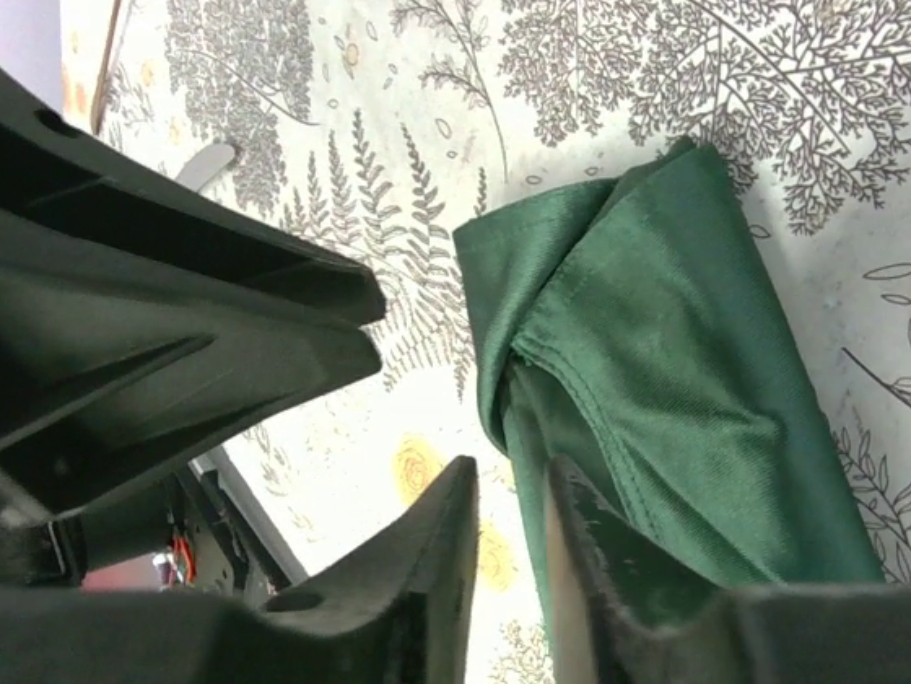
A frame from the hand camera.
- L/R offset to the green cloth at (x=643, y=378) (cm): right: 3
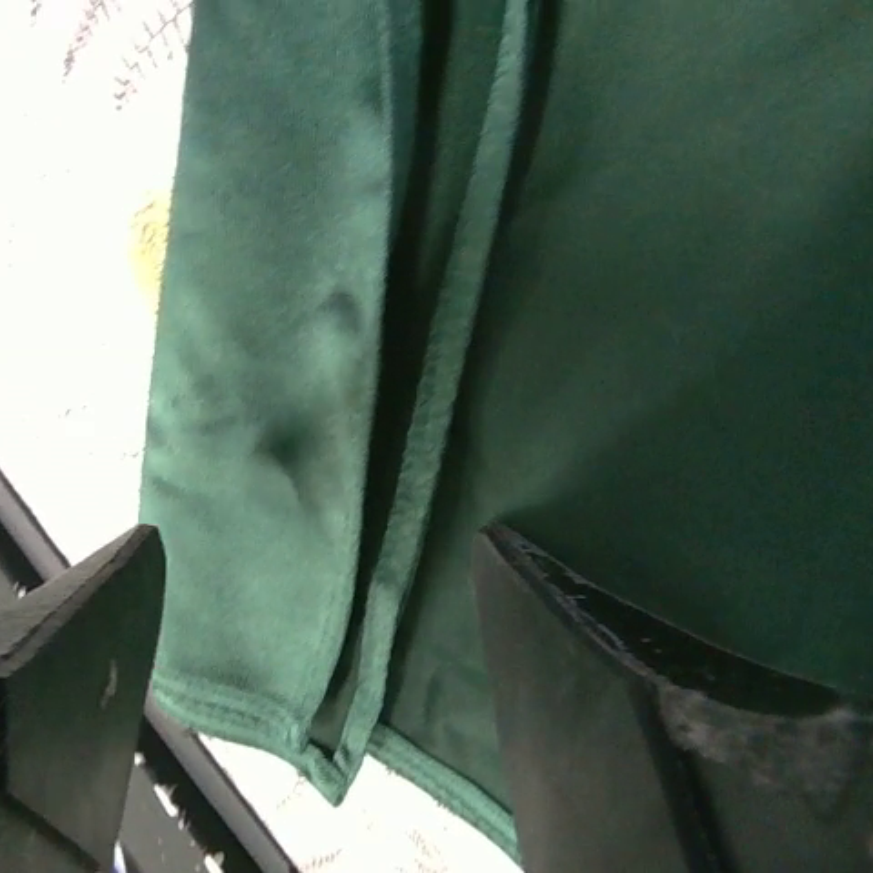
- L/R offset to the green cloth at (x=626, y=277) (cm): right: 5
